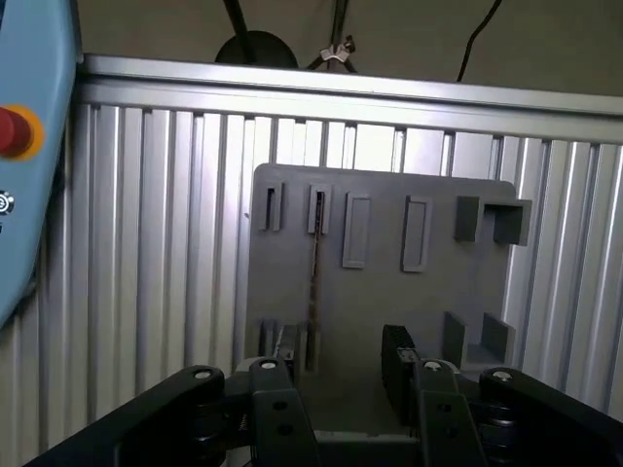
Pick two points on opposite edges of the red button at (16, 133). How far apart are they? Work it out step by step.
Real size ≈ 2.7 cm
Edges: (16, 113), (16, 155)
Size in pixels = 155 - 113 = 42 px
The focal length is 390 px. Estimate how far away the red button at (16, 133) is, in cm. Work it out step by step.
Depth = focal length · real size / size in pixels = 390 · 2.7 / 42 = 25.1 cm
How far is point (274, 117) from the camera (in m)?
0.301
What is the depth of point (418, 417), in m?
0.087
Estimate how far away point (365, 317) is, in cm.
30.8
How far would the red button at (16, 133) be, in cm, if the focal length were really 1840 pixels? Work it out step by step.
Depth = focal length · real size / size in pixels = 1840 · 2.7 / 42 = 118.3 cm
